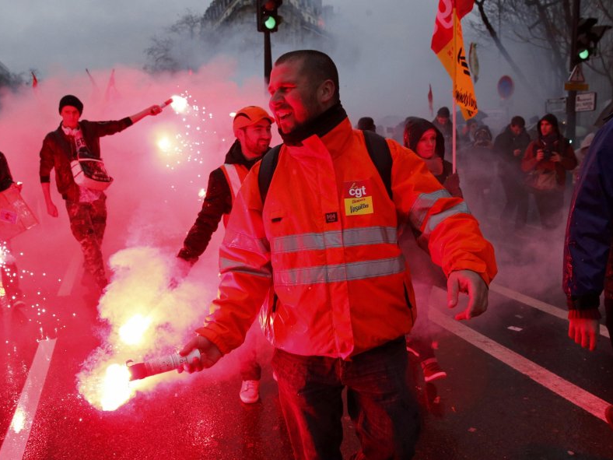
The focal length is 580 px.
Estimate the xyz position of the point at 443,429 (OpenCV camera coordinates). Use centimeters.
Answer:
(82, 120, 356)

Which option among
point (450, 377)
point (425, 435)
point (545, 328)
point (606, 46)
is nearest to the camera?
point (425, 435)

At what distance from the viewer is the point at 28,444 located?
3524mm

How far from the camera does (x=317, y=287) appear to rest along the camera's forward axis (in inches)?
87.2

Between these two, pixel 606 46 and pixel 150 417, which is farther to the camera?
pixel 606 46

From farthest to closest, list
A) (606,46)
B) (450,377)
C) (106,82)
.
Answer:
(606,46), (106,82), (450,377)

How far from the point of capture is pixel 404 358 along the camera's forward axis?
2.35m

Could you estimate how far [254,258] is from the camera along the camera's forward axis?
2375mm

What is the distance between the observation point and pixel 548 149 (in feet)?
28.9

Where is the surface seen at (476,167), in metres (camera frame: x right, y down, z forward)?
(3.92, -1.44, 13.67)

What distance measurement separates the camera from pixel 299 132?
225 cm

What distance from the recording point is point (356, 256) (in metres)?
2.20

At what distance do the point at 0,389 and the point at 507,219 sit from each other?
9.36 m

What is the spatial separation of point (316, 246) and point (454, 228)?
51 cm

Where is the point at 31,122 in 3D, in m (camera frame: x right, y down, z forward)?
(-7.84, -3.06, 16.24)

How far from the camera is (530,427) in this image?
11.6 feet

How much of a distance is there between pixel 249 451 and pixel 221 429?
0.34 m

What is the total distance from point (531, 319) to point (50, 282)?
614 centimetres

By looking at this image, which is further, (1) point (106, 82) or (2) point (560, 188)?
(1) point (106, 82)

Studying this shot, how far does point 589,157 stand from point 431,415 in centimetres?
194

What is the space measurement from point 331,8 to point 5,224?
171 ft

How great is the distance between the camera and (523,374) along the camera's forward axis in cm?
432

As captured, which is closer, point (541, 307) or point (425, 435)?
point (425, 435)
